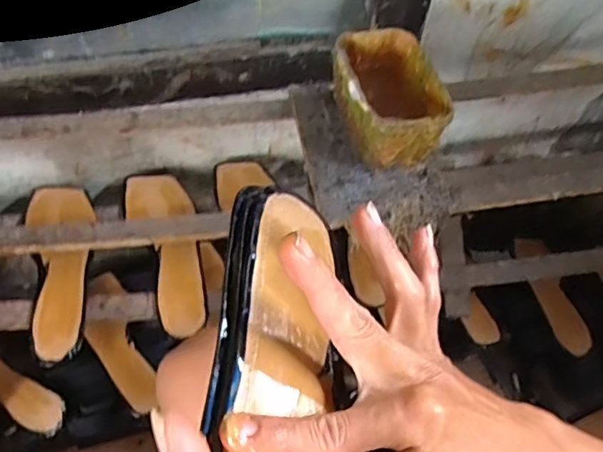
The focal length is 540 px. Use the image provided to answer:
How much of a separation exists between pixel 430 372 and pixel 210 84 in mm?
534

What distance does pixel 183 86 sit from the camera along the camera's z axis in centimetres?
68.5

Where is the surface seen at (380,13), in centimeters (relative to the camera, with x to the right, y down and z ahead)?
(10.0, -26.8, 68.2)

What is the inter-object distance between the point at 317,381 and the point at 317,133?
1.241 ft

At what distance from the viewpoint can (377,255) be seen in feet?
0.866

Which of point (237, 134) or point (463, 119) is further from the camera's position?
point (463, 119)

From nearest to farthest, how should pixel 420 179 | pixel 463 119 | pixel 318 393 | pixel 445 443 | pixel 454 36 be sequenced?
pixel 445 443 → pixel 318 393 → pixel 420 179 → pixel 454 36 → pixel 463 119

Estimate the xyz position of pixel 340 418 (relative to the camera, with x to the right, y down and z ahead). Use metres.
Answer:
(0.017, 0.084, 0.236)

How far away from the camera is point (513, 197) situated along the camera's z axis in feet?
1.950

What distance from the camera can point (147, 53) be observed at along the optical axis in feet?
2.154

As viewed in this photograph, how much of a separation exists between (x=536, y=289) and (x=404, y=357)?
72.1 cm

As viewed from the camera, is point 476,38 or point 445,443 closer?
point 445,443

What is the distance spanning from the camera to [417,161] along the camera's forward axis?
1.872ft

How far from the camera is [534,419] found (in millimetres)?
280

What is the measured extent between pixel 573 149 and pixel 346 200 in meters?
0.706

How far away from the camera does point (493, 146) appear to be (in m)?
0.992

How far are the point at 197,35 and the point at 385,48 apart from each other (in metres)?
0.239

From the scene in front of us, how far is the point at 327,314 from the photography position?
237 millimetres

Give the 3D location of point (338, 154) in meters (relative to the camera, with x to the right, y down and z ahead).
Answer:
(0.040, -0.077, 0.585)

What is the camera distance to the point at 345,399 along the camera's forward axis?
0.269 meters

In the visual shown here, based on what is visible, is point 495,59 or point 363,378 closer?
point 363,378

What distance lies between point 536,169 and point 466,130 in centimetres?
13.9

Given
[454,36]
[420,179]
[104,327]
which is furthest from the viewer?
[104,327]
